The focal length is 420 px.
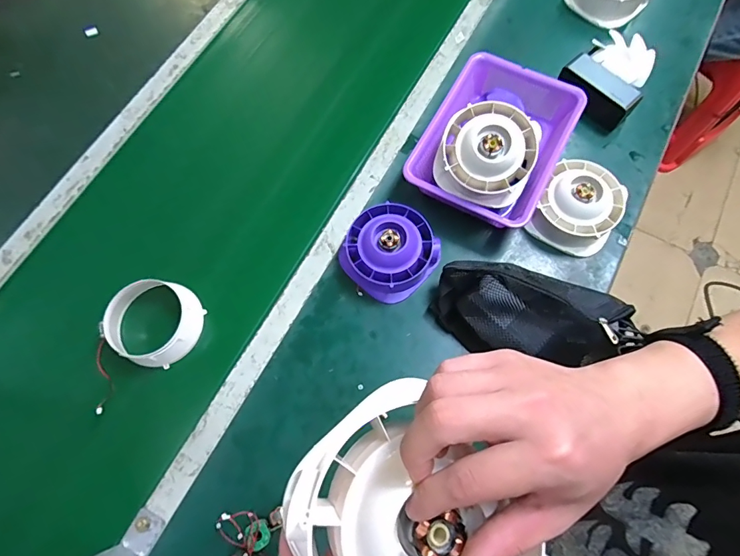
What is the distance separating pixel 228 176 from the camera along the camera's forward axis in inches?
32.26

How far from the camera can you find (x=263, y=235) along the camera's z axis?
84.1cm

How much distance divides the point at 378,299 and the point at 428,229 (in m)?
0.130

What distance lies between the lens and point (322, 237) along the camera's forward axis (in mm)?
672

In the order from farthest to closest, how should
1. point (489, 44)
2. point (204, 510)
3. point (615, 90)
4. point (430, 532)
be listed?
1. point (489, 44)
2. point (615, 90)
3. point (204, 510)
4. point (430, 532)

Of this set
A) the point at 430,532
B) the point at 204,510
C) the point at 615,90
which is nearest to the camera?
the point at 430,532

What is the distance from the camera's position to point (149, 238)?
0.766 meters

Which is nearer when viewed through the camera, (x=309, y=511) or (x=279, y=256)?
(x=309, y=511)

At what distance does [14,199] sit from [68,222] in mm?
101

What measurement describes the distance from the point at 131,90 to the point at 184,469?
0.657 metres

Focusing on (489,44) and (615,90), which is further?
(489,44)

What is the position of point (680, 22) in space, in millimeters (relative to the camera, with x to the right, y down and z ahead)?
(594, -489, 783)

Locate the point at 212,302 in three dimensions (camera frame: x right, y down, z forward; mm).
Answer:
(-297, 46, 796)

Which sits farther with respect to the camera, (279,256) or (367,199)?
(279,256)

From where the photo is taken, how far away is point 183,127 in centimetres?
78.2

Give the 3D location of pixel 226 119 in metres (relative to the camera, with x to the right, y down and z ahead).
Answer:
(-0.276, -0.305, 0.803)

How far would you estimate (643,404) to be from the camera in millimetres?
227

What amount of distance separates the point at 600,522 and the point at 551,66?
0.734 m

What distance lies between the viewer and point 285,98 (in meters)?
0.817

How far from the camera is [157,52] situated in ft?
2.574

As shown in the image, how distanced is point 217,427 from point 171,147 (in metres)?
0.513

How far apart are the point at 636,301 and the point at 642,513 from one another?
4.381ft

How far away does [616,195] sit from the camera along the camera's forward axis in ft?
2.012
